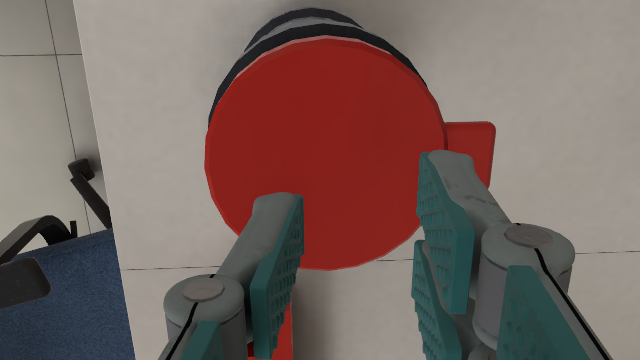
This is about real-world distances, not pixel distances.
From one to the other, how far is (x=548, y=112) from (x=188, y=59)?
10.41 inches

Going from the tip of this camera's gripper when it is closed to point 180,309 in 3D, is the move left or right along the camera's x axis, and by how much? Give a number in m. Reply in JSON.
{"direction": "left", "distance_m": 0.034}

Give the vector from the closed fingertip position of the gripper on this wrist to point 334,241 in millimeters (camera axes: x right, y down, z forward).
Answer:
(-4, 5, 74)

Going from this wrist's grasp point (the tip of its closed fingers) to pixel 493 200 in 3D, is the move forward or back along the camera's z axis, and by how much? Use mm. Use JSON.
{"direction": "back", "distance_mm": 23}

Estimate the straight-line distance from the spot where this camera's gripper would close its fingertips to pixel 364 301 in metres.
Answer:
0.318

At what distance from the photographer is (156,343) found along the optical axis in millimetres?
439

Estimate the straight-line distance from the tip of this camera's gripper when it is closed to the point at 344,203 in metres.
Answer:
0.069

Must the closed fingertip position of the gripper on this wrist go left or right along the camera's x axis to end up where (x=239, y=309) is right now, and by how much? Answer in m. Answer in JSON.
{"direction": "left", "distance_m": 0.025}

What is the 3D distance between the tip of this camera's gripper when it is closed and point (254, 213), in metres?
0.029

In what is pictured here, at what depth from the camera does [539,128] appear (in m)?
0.387

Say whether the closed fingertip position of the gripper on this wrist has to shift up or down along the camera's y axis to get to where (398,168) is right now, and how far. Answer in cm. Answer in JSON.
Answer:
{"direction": "up", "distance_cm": 2.3}

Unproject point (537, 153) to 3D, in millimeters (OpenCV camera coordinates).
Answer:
(167, -20, 394)

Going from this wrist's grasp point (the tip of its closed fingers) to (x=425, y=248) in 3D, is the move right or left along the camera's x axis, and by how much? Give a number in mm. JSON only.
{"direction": "right", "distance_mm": 19}

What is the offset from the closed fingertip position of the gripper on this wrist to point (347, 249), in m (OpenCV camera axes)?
(0.001, 0.009, 0.075)

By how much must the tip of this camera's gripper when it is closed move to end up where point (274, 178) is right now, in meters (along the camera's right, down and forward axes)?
(-0.027, -0.020, 0.063)

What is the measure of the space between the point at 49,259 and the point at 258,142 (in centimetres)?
85.8

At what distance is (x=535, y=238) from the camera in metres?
0.086

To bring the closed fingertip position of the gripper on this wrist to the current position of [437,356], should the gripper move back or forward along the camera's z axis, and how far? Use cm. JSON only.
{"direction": "back", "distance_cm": 2.0}

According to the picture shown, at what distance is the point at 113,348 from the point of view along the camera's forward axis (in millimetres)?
962

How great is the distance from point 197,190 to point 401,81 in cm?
24.6
